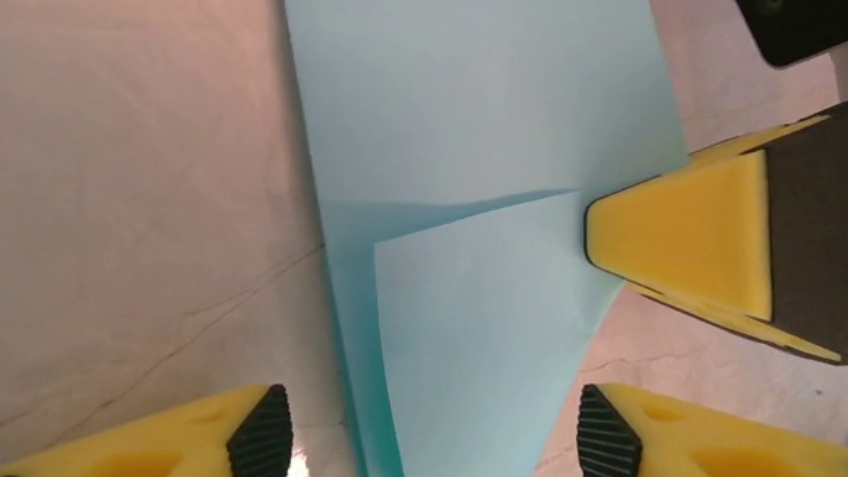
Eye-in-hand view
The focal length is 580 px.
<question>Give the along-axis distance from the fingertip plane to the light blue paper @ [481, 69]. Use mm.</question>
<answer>70</answer>
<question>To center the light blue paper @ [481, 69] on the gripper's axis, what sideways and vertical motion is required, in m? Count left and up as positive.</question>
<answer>(-0.012, 0.039)</answer>
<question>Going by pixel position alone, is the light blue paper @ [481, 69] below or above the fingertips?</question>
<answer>above</answer>
